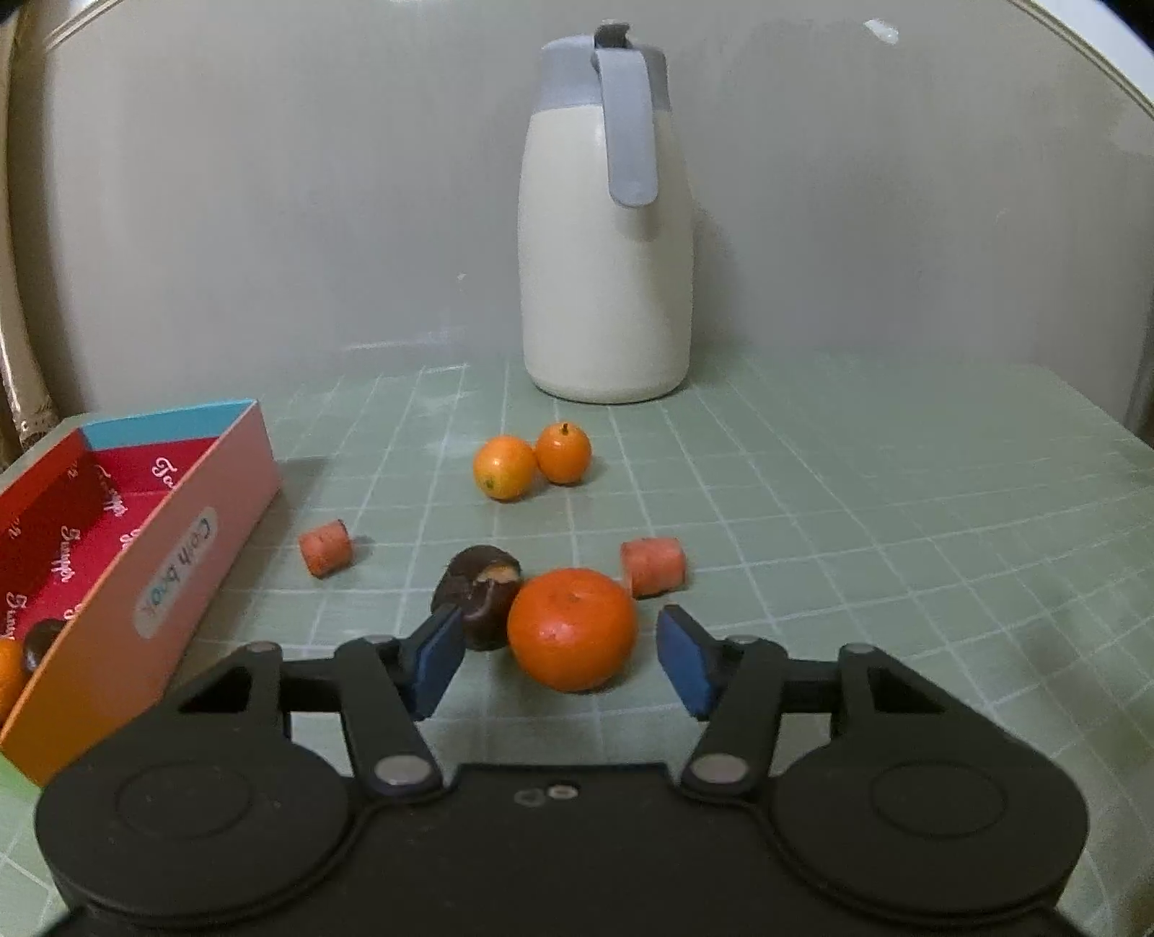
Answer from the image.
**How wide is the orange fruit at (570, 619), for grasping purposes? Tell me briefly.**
Best guess: 1.6 inches.

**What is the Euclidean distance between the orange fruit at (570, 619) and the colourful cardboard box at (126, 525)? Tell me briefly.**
Around 11.4 inches.

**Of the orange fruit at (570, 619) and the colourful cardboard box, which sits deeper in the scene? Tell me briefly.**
The colourful cardboard box.

